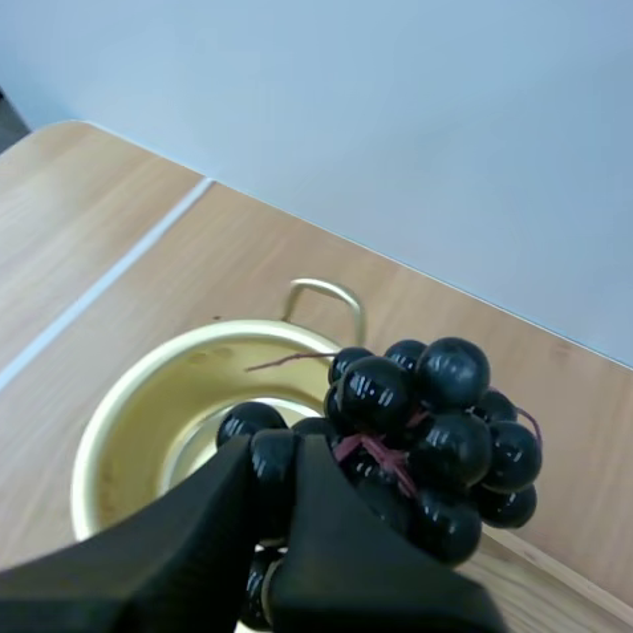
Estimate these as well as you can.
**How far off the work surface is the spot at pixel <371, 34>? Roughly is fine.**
The spot at pixel <371, 34> is 18cm above the work surface.

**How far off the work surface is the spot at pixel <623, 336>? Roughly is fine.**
The spot at pixel <623, 336> is 3cm above the work surface.

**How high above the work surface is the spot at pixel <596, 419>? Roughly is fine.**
The spot at pixel <596, 419> is 0cm above the work surface.

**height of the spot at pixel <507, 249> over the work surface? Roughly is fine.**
Measured up from the work surface, the spot at pixel <507, 249> is at 6cm.

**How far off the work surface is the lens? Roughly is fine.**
The lens's height over the work surface is 32cm.

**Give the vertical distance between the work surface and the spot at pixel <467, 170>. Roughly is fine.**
Relative to the work surface, the height of the spot at pixel <467, 170> is 12cm.

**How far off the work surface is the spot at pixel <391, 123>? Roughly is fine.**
Measured up from the work surface, the spot at pixel <391, 123> is at 13cm.

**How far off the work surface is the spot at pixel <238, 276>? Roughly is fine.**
Measured up from the work surface, the spot at pixel <238, 276> is at 0cm.

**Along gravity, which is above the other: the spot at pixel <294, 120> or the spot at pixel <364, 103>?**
Of the spot at pixel <294, 120> and the spot at pixel <364, 103>, the spot at pixel <364, 103> is higher.

